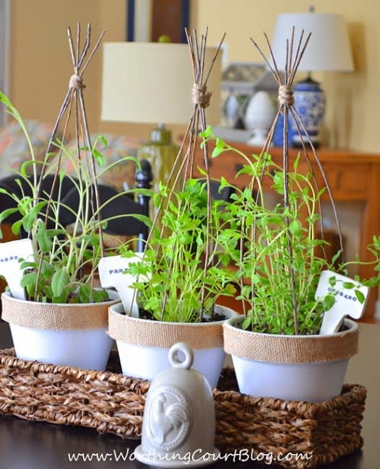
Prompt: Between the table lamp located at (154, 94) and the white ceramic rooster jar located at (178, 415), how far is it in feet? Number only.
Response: 9

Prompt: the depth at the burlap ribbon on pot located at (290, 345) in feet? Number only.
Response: 5

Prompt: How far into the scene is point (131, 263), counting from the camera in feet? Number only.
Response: 5

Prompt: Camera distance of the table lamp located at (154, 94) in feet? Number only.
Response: 13

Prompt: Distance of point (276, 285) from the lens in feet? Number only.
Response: 5

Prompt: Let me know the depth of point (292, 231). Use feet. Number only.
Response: 5

